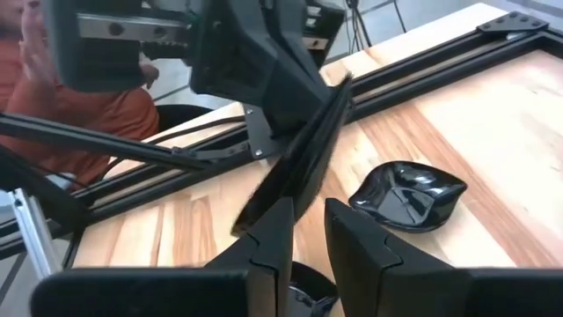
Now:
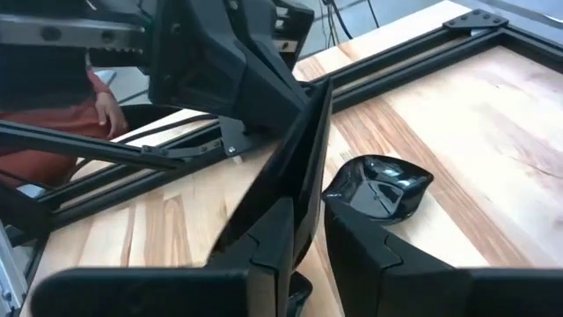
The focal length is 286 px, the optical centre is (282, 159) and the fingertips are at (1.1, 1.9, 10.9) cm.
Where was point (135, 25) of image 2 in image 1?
[183, 22]
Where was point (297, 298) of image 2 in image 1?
[325, 302]
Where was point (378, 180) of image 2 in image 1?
[408, 187]
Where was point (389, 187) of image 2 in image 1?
[419, 195]
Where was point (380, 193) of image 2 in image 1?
[409, 200]
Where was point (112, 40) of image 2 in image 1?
[162, 35]
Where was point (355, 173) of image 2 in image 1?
[384, 180]
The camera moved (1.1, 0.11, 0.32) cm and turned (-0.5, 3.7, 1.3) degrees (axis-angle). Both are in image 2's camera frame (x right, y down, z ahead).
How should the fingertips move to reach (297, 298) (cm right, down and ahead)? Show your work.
In image 1: (325, 302)
Lens distortion: small
With the camera's turn undone = (325, 302) rotated by (0.5, -3.7, -1.3) degrees = (309, 297)
Disparity in x = 309 - 297 = 12 px
Pixels from centre = 309 - 282 = 27 px
Depth = (focal length · move right - pixels from centre · move ahead) / disparity = (286 · 1.1 - 27 · 0.32) / 12 = (314.6 - 8.64) / 12 = 305.96 / 12 = 25.5 cm
Right of the camera = (x - centre x) · depth / focal length = (297 - 282) · 25.5 / 286 = 1.3 cm
Down from the camera = (y - centre y) · depth / focal length = (298 - 159) · 25.5 / 286 = 12.4 cm
From the fingertips = (right, down, depth) - fingertips = (1.3, 12.4, 25.5) - (1.1, 1.9, 10.9) = (0.2, 10.5, 14.6) cm
Is that point where the fingertips would close? no
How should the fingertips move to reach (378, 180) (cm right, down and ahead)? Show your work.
In image 1: (408, 187)
Lens distortion: small
With the camera's turn undone = (408, 187) rotated by (0.5, -3.7, -1.3) degrees = (387, 181)
Disparity in x = 387 - 378 = 9 px, too small to triangulate
Depth ≈ 30.2 cm
Right of the camera = (x - centre x) · depth / focal length = (378 - 282) · 30.2 / 286 = 10.1 cm
Down from the camera = (y - centre y) · depth / focal length = (180 - 159) · 30.2 / 286 = 2.2 cm
From the fingertips = (right, down, depth) - fingertips = (10.1, 2.2, 30.2) - (1.1, 1.9, 10.9) = (9.0, 0.3, 19.3) cm
Is that point where the fingertips would close? no
